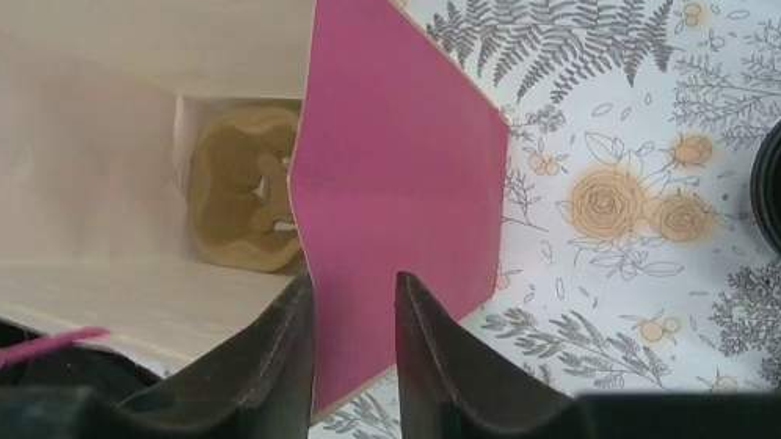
To get rid of the brown cup carrier located at (243,228) with a single half-width crop, which side should I cut away, left or right? Return JSON.
=> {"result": "left"}
In photo terms, if a rope tied to the paper bag located at (44,79) is pulled rightwards, does the paper bag located at (44,79) move toward the centre or away from the centre? Return JSON.
=> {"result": "toward the centre"}
